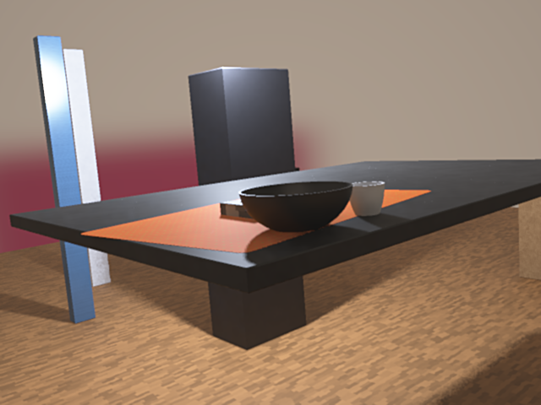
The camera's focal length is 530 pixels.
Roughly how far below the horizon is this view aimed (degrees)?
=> 8 deg
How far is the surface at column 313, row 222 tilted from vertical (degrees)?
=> 48 deg
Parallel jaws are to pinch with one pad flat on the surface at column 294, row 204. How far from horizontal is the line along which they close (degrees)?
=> 17 deg
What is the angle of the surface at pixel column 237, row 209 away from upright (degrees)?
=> 1 deg
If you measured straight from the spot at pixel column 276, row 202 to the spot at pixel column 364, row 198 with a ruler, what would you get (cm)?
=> 18.9 cm
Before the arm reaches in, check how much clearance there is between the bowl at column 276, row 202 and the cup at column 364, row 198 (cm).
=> 2.7 cm
